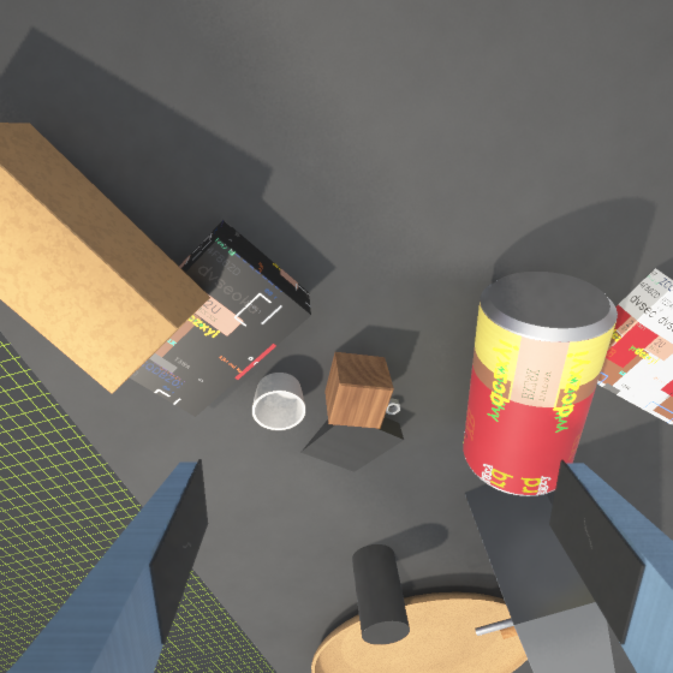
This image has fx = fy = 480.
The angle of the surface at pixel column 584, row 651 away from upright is 90°.
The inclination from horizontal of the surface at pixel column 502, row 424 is 46°.
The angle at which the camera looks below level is 55°.
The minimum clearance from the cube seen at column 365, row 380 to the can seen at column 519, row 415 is 5 centimeters.
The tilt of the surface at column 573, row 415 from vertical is 72°.
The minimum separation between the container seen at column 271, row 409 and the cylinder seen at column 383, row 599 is 18 centimeters.
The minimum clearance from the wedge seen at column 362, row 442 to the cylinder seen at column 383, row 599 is 10 centimeters.
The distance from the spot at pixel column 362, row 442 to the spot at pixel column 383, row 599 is 14 centimeters.
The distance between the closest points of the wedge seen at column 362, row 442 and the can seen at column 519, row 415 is 4 centimeters.
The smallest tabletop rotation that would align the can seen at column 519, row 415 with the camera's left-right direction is 86°.
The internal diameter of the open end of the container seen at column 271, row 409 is 3 centimeters.
